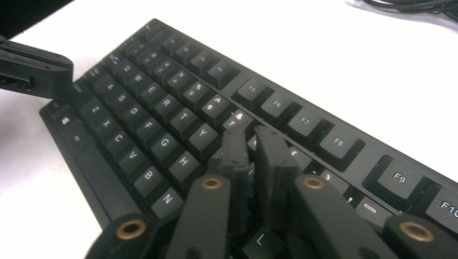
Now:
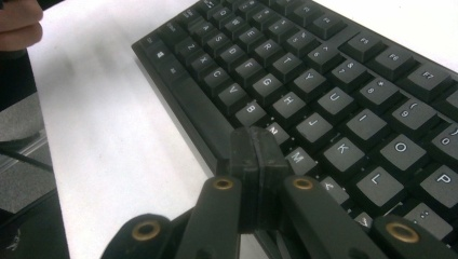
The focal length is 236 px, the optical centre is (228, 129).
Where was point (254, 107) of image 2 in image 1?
[151, 172]
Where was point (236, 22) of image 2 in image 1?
[138, 78]
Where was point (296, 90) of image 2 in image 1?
[191, 148]
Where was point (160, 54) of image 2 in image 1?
[65, 120]
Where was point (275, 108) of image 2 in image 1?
[171, 171]
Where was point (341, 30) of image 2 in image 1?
[234, 78]
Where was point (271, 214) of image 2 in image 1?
on the gripper
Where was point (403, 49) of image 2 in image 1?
[287, 92]
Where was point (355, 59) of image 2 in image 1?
[247, 108]
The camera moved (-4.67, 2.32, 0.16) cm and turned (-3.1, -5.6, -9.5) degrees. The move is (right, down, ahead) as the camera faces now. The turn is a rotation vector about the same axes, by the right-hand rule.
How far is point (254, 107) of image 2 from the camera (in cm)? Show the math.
Match in image 1: (151, 172)
Lens distortion: small
With the camera's turn undone = (151, 172) rotated by (3.1, 5.6, 9.5) degrees = (171, 147)
Shift in x = 171 − 254 = -83 px
Pixels from centre = 171 − 228 = -57 px
Depth = (focal length × move right − pixels from centre × move ahead) ÷ shift = (236 × (-4.67) − (-57) × 0.16) ÷ (-83) = (-1102.12 − (-9.12)) ÷ (-83) = -1093 ÷ (-83) = 13.2 cm
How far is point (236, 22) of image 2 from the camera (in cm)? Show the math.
Match in image 1: (138, 78)
Lens distortion: small
With the camera's turn undone = (138, 78) rotated by (3.1, 5.6, 9.5) degrees = (173, 54)
Shift in x = 173 − 236 = -63 px
Pixels from centre = 173 − 228 = -55 px
Depth = (focal length × move right − pixels from centre × move ahead) ÷ shift = (236 × (-4.67) − (-55) × 0.16) ÷ (-63) = (-1102.12 − (-8.8)) ÷ (-63) = -1093.32 ÷ (-63) = 17.4 cm
